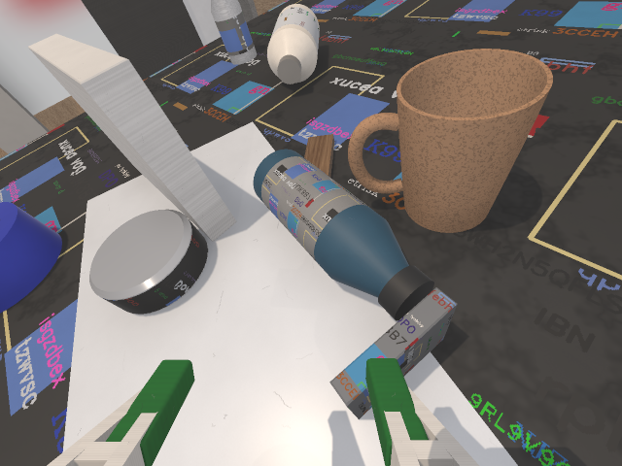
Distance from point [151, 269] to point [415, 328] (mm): 180mm
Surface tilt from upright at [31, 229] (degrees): 1 deg
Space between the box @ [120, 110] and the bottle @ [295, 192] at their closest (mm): 28mm
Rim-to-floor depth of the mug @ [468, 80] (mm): 92mm
